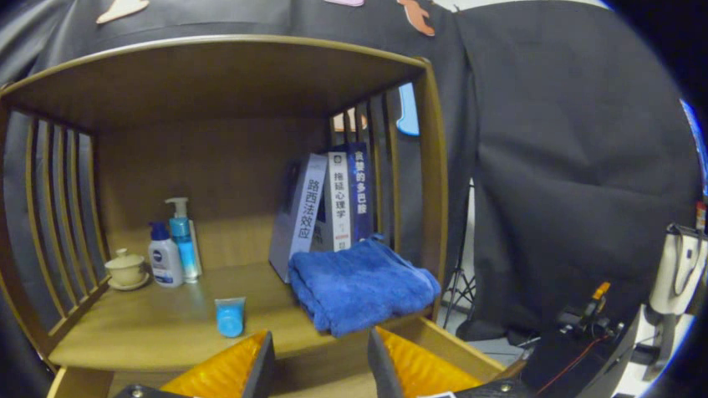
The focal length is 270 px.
### I'm trying to figure out if the surface at (453, 256) or the surface at (150, 128) is closer to the camera. Which?
The surface at (150, 128)

### I'm trying to figure out if the surface at (159, 396) or the surface at (124, 221) is closer to the camera. Which?
The surface at (159, 396)

### I'm trying to figure out if the surface at (526, 322) or the surface at (201, 343) is closer to the camera. Which?
The surface at (201, 343)

### Compute the depth of the surface at (454, 281) in camera coordinates.
1151 millimetres

### How far is the surface at (159, 396) located from the surface at (454, 281)?
1275 millimetres

